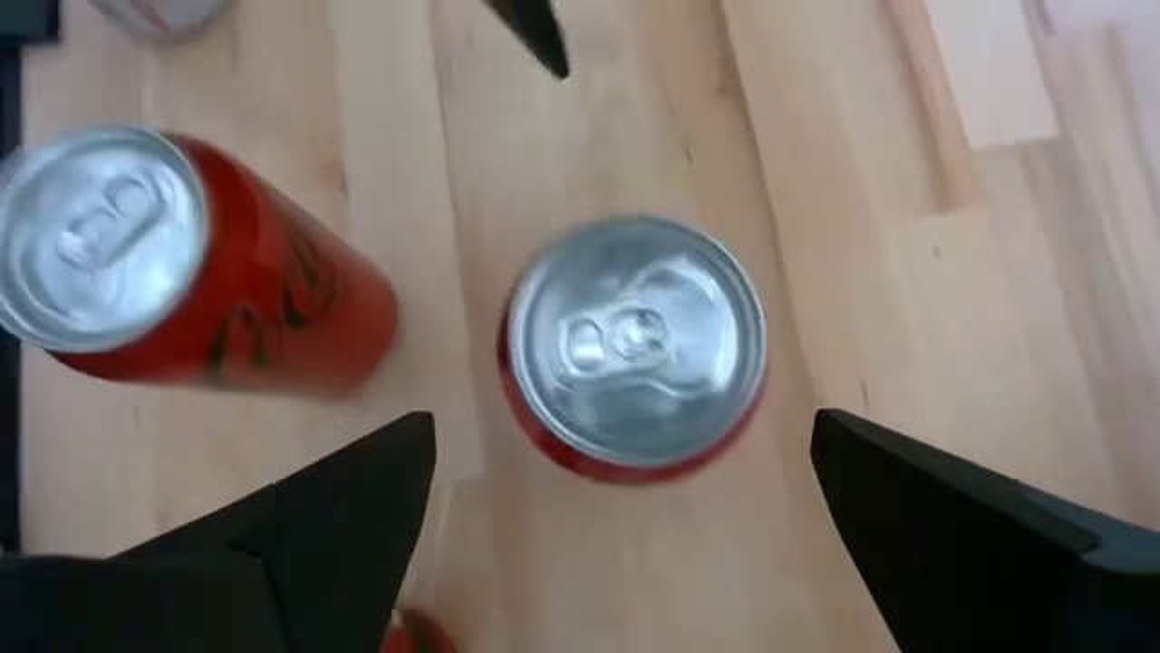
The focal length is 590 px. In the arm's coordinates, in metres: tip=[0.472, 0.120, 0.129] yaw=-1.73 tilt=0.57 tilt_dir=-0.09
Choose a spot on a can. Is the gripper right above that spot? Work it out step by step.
Can: pixel (178, 282)
Spot straight below the gripper: (629, 431)
Gap right in the picture ≈ -0.099 m
Gap up in the picture ≈ 0.033 m
Picture right, in the arm's axes = (cos(yaw), sin(yaw)) = (cos(-1.73), sin(-1.73)) = (-0.159, -0.987)
Picture up, in the arm's axes = (-sin(yaw), cos(yaw)) = (0.987, -0.159)
Move = gap right * picture right + gap up * picture up = -0.099 * (-0.159, -0.987) + 0.033 * (0.987, -0.159) = (0.048, 0.092) m
New position = tip + move = (0.472, 0.120) + (0.048, 0.092) = (0.520, 0.212) m
Distance to move = sqrt(0.048^2 + 0.092^2) = 0.104 m
Lined up (within 0.02 m)? 0.104 >= 0.02, so no
